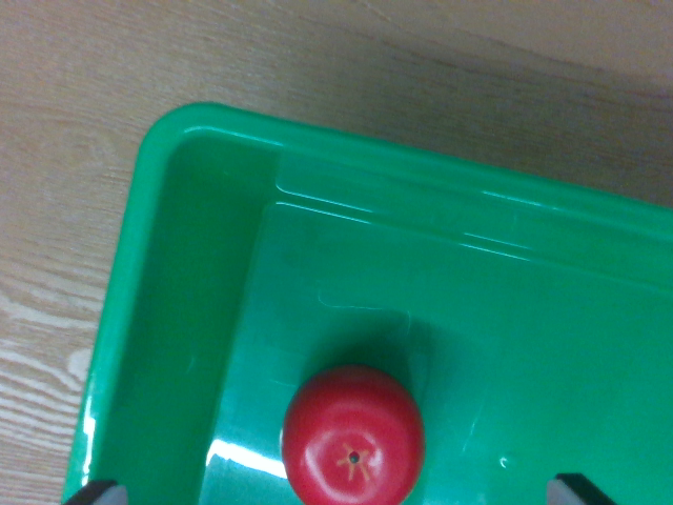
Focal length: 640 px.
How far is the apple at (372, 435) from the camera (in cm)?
31.8
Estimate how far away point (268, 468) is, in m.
0.384
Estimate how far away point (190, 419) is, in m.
0.346
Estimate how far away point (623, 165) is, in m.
0.363
